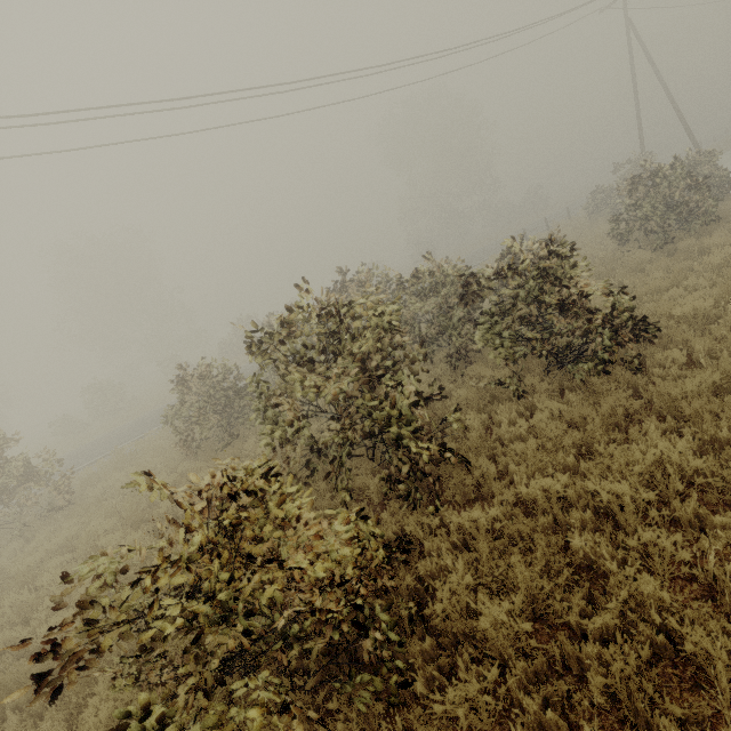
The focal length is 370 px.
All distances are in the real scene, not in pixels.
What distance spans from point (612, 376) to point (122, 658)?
740 cm

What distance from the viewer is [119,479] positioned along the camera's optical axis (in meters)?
13.0

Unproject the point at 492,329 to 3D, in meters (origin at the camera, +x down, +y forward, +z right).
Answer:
(-0.66, 6.74, 2.35)

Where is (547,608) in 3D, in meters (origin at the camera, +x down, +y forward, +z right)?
(2.37, 3.57, 1.78)

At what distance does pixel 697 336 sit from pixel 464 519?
5842 millimetres

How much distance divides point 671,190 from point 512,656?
594 inches

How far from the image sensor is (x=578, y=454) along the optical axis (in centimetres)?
562

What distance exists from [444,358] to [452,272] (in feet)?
7.97

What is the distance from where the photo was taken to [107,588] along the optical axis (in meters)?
2.83

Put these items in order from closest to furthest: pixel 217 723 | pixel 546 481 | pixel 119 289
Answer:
pixel 217 723
pixel 546 481
pixel 119 289

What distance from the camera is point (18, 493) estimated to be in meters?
12.0

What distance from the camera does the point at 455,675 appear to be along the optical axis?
11.7 ft

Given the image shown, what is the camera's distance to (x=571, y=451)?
532 centimetres

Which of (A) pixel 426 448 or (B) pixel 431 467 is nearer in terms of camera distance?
(A) pixel 426 448

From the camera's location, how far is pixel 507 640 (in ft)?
10.8

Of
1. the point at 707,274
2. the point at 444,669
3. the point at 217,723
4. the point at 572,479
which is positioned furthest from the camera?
the point at 707,274

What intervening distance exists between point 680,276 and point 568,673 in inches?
368

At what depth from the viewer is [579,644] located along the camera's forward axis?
3.39 metres

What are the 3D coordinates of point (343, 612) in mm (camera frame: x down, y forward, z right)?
(2048, 3027, -184)

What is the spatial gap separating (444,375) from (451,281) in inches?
103

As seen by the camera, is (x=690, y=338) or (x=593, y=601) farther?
(x=690, y=338)

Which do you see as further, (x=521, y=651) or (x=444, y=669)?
(x=444, y=669)
